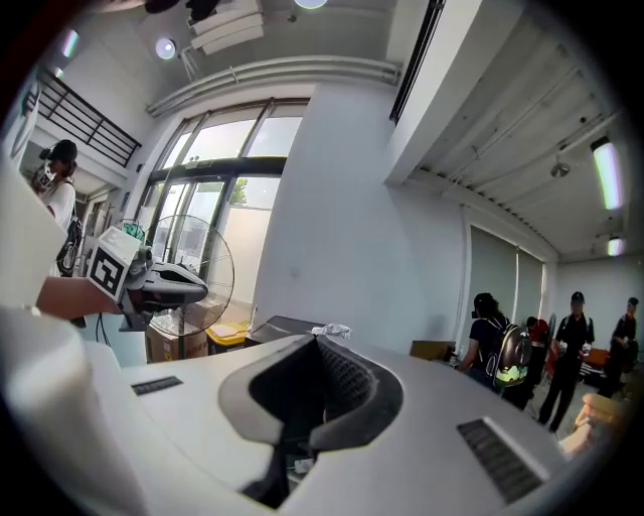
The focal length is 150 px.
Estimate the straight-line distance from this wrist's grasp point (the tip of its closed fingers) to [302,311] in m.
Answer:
1.363

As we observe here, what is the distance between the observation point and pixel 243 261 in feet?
5.711

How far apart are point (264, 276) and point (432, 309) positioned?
1775 mm

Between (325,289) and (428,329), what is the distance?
1195 mm

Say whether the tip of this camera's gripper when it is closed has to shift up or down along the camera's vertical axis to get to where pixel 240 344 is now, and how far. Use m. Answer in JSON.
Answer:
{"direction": "down", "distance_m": 0.684}

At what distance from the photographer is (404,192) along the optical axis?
58.23 inches

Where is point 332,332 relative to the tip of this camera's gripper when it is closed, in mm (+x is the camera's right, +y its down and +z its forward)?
(81, 356, 705)

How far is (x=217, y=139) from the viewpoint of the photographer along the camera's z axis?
190.3 cm

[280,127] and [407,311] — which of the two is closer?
[407,311]

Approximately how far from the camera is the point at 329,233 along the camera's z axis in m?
1.454

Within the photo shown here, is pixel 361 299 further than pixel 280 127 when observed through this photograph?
No

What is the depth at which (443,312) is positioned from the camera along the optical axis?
1345mm

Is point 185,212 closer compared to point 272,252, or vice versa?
point 272,252

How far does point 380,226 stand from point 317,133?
55.42 inches

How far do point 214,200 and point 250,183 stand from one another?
574mm

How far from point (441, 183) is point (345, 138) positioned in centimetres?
126.2

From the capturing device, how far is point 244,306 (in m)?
1.681

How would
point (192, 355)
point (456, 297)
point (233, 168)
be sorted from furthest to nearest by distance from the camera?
point (233, 168), point (456, 297), point (192, 355)

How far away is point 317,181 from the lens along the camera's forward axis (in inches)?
59.43

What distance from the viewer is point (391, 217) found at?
1456mm

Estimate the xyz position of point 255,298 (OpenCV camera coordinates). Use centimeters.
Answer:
(-63.2, 38.2, 140.3)

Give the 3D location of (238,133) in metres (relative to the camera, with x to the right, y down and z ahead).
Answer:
(-1.320, -2.074, 1.890)

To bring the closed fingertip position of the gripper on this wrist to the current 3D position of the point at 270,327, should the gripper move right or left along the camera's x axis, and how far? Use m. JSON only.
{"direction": "left", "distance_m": 0.301}

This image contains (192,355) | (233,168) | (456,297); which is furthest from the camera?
(233,168)

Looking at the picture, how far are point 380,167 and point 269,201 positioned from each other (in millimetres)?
1411

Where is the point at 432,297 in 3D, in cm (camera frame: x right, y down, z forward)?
(119.3, 40.1, 136.6)

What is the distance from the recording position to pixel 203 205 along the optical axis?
6.035 feet
